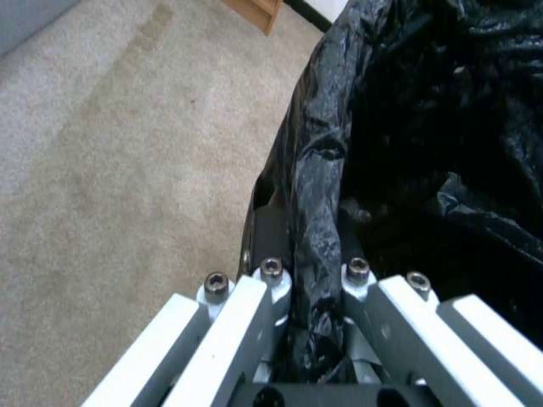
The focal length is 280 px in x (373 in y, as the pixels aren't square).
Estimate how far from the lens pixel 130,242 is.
427 millimetres
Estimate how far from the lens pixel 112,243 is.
414 millimetres
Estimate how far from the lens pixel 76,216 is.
405 millimetres
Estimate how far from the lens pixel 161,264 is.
436 millimetres
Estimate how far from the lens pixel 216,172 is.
578 millimetres
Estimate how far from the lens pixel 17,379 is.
302 millimetres
